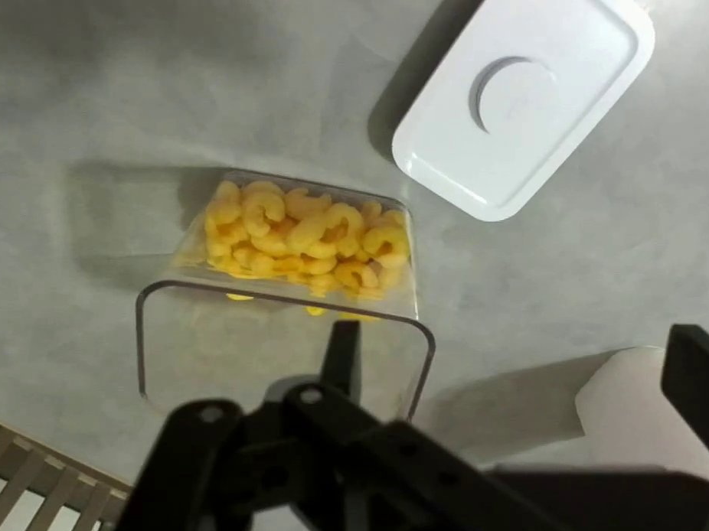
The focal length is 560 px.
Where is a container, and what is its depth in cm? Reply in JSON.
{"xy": [236, 316], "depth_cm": 48.2}
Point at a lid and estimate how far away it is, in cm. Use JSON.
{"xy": [546, 60], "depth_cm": 34.7}
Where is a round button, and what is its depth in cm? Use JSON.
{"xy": [519, 98], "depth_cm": 35.7}
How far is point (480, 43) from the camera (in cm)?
34.0
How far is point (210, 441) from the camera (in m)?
0.10
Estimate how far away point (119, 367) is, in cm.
51.1
